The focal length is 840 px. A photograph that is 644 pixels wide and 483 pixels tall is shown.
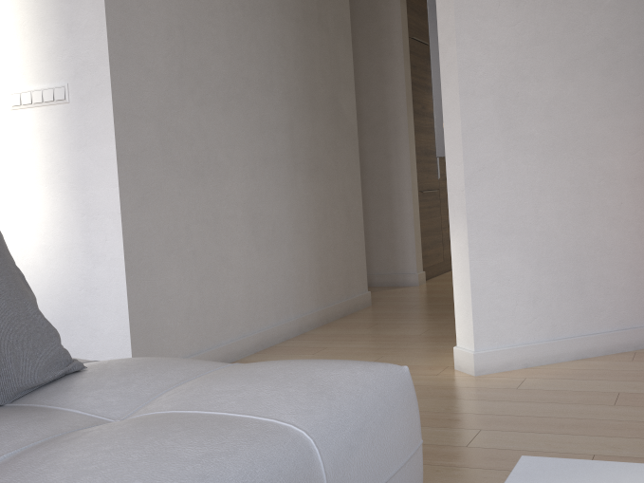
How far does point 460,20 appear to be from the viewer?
133 inches

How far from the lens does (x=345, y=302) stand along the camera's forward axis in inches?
211

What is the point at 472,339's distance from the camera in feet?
11.4

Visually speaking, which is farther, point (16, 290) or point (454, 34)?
point (454, 34)

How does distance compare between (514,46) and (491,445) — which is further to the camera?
(514,46)

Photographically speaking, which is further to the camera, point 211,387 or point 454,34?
point 454,34

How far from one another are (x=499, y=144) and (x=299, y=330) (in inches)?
71.1

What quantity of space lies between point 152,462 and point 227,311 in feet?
9.56

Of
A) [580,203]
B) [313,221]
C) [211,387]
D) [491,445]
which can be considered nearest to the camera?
[211,387]

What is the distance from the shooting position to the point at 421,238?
269 inches

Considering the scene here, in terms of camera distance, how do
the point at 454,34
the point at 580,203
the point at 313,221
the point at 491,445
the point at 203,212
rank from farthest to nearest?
the point at 313,221 > the point at 203,212 > the point at 580,203 > the point at 454,34 > the point at 491,445

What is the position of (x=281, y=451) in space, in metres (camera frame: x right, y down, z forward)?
(-0.06, 0.33, 1.32)

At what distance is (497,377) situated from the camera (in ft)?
11.2

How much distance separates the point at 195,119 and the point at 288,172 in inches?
36.8

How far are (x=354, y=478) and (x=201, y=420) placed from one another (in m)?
0.30

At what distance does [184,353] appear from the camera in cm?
378

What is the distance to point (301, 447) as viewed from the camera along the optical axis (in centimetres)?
137

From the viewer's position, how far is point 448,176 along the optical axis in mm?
3545

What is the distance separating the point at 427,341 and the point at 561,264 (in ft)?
3.14

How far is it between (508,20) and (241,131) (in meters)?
1.49

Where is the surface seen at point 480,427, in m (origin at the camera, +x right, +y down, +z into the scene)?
(0.52, 0.60, 2.73)

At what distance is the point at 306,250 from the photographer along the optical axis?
194 inches

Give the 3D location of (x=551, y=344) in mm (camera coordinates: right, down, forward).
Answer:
(981, 441, 3571)
